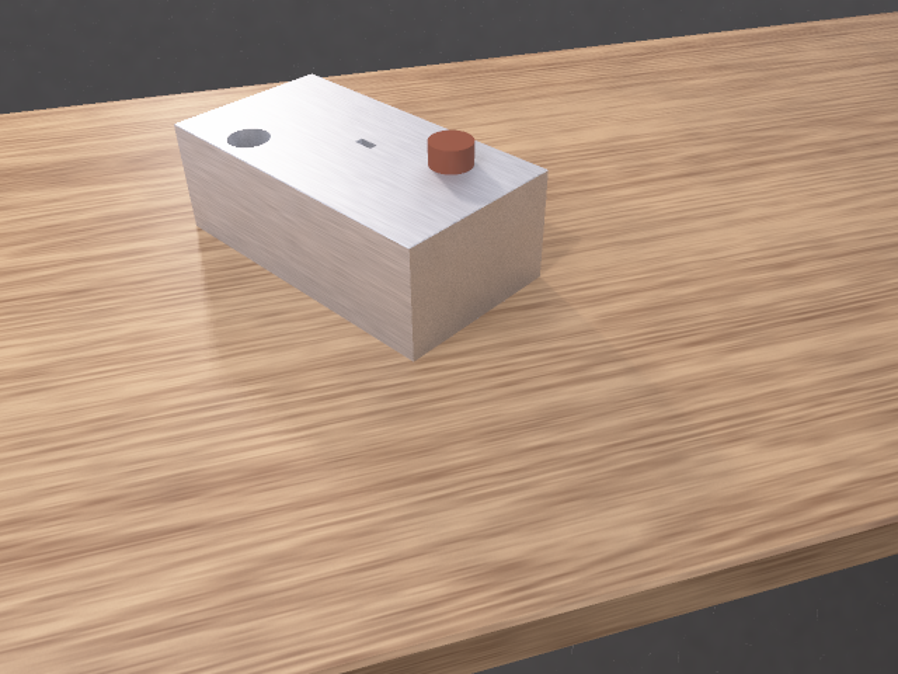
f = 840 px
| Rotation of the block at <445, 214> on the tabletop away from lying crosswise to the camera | 43 deg |
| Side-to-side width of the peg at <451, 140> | 2.6 cm |
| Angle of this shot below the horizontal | 39 deg |
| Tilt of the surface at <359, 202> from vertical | 90 deg |
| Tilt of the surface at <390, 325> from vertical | 0 deg |
